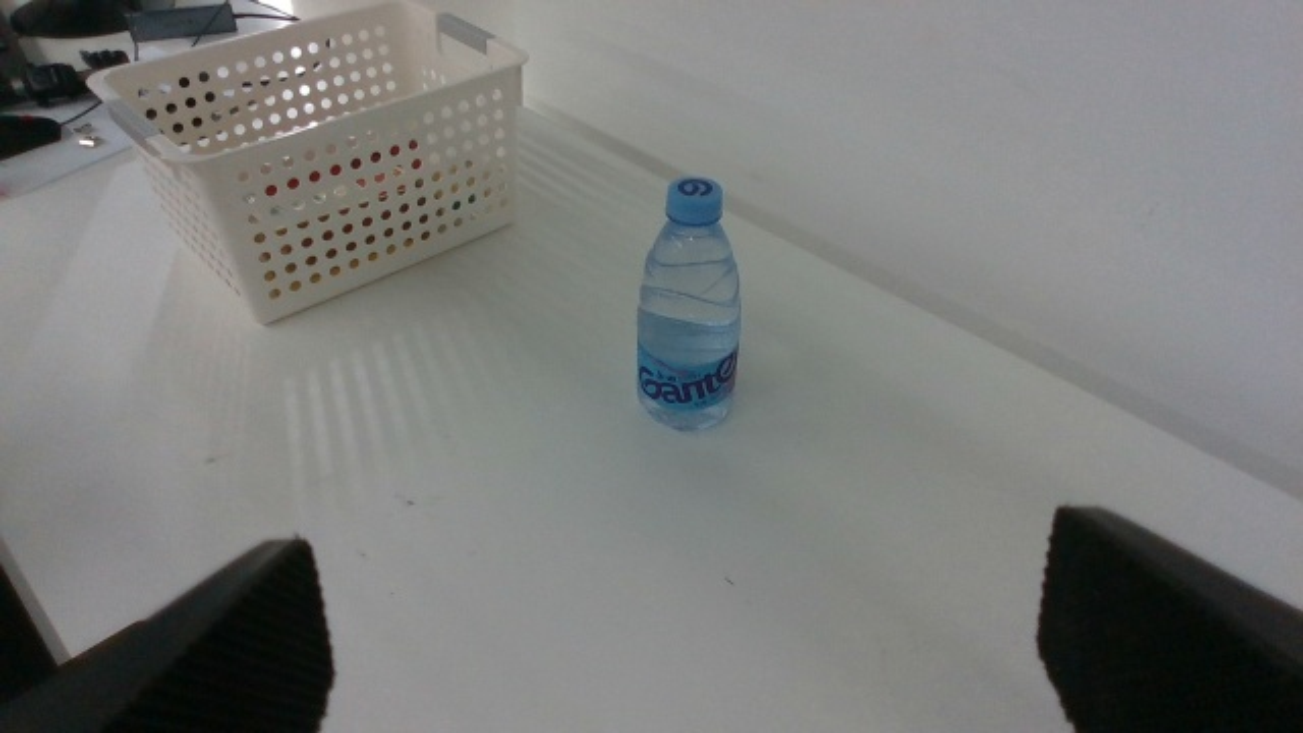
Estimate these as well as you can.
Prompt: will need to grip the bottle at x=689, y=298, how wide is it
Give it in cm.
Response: 6.0 centimeters wide.

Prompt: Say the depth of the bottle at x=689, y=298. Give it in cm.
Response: Somewhere near 53.8 centimeters.

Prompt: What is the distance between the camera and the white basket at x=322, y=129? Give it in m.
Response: Roughly 0.614 meters from the viewpoint.

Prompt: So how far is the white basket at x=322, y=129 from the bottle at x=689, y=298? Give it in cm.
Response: Somewhere around 27.8 centimeters.

